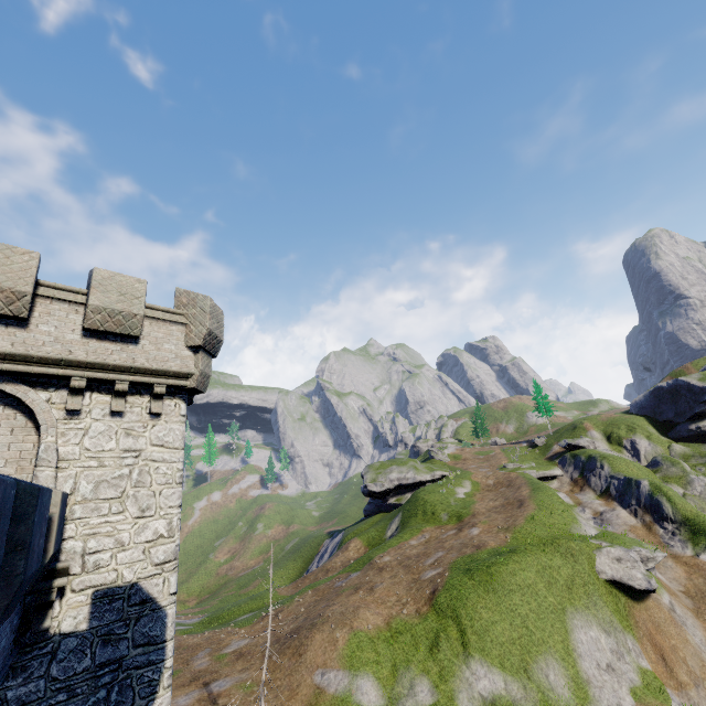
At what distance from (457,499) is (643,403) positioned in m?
40.6

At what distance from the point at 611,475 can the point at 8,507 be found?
51.5 m

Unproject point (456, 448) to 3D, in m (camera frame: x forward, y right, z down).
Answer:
(68.25, 19.94, 18.45)

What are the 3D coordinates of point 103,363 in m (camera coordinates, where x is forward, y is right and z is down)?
(9.84, -6.97, 0.29)

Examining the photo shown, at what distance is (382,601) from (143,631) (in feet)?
69.6

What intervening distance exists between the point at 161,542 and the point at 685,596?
34504 mm

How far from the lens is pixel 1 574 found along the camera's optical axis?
4.59 m

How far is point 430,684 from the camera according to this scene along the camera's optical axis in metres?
20.0

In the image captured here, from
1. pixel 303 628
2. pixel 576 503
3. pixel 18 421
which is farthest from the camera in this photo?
pixel 576 503

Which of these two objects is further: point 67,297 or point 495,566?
point 495,566

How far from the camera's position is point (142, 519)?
980cm

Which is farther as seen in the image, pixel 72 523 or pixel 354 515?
pixel 354 515

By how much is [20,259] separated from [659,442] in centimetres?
6720

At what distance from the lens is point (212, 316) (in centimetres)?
1219

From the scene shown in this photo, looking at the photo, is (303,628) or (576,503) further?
(576,503)

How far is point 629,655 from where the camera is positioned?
68.6 ft

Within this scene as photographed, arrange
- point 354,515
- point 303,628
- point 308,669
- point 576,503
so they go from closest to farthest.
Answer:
point 308,669 → point 303,628 → point 576,503 → point 354,515

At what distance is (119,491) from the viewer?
9.64 meters

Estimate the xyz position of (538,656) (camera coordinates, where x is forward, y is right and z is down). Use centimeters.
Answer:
(2044, 1076, 1760)

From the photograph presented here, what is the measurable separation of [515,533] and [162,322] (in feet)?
106

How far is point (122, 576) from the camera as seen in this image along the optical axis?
30.0ft

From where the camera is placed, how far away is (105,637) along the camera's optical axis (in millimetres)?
8578

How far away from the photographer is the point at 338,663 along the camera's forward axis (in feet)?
68.8
